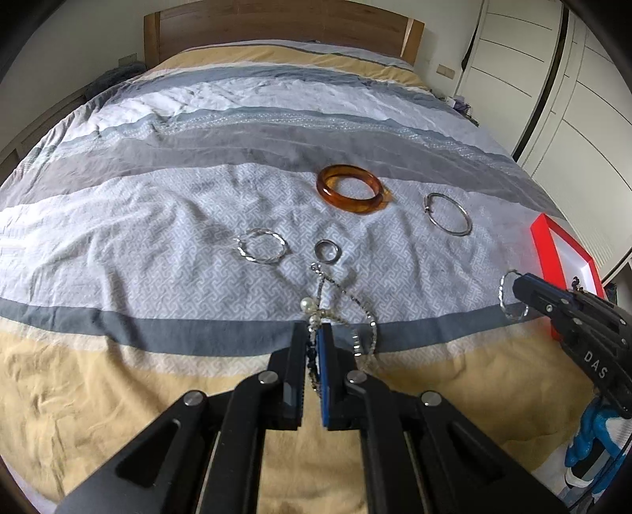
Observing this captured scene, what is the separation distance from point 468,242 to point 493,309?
0.084 meters

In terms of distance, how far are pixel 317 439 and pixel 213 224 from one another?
0.182m

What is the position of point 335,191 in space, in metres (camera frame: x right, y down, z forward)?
(0.024, -0.080, 0.253)

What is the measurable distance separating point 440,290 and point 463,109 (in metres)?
1.902

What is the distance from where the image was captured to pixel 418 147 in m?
0.365

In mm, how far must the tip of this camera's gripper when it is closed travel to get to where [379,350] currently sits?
58

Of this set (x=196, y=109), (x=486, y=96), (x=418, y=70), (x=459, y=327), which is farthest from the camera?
(x=418, y=70)

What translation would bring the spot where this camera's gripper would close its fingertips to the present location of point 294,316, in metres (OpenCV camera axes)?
(-0.012, -0.001, 0.029)

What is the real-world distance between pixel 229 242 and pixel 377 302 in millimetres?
126

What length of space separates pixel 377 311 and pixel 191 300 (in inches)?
5.30

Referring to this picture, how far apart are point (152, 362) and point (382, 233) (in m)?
0.217

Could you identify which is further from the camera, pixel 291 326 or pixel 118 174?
pixel 118 174

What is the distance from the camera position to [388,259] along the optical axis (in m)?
0.205

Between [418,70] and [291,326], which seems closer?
[291,326]

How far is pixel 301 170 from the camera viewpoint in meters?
0.260

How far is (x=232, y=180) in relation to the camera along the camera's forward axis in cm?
23.4

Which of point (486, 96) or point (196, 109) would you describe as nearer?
point (196, 109)

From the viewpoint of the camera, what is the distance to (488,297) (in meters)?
0.192

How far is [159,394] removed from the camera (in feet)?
0.364

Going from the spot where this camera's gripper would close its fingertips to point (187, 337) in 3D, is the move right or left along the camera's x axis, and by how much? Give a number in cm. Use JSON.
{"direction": "left", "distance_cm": 8.1}

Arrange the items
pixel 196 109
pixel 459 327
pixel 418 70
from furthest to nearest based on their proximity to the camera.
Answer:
pixel 418 70
pixel 196 109
pixel 459 327

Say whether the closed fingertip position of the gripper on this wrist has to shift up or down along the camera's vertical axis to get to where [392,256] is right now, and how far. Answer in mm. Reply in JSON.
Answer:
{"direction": "up", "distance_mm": 43}

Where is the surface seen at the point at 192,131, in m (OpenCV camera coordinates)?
(-0.192, -0.217, 0.312)

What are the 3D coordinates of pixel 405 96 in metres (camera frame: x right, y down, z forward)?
(0.366, -0.665, 0.731)

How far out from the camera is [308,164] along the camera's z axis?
268 mm

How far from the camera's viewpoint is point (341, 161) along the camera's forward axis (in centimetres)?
28.5

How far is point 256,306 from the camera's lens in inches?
6.25
